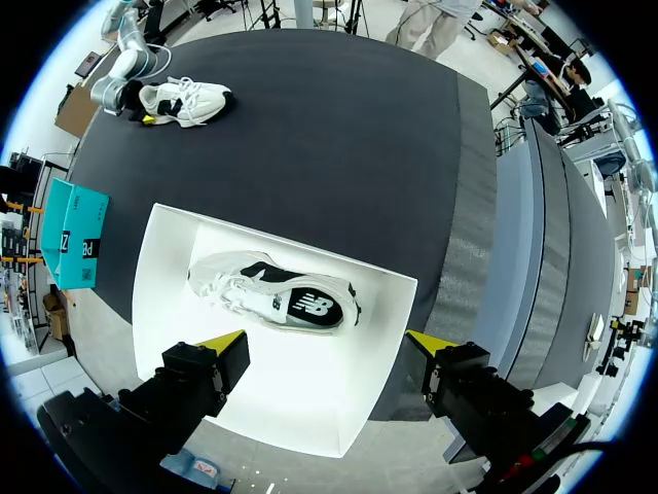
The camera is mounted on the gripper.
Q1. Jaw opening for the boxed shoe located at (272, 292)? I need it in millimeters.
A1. ~81 mm.

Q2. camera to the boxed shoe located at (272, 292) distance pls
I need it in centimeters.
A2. ~28.5 cm.

